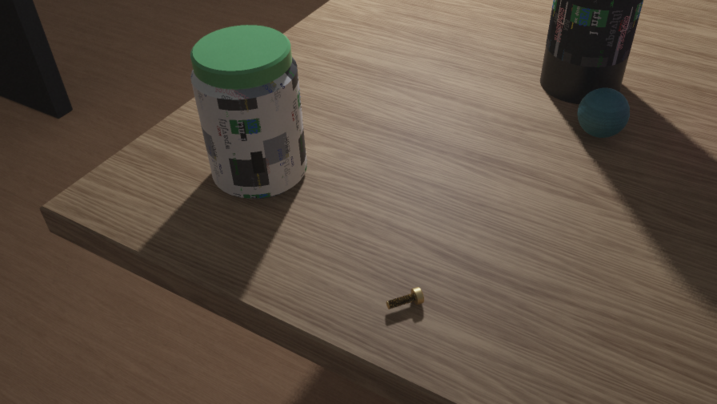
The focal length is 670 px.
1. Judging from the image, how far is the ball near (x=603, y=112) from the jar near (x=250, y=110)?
Approx. 29.4 centimeters
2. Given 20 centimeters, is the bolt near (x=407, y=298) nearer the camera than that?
No
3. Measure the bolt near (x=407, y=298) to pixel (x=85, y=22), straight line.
Approx. 225.6 centimeters
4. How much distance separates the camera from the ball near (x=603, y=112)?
Approx. 56.0 centimeters
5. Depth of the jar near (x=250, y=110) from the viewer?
Approx. 47.8 centimeters
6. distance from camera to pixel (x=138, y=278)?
Approx. 142.0 centimeters
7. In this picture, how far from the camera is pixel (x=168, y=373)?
Approx. 123.6 centimeters
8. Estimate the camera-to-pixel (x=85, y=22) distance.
Approx. 235.0 centimeters
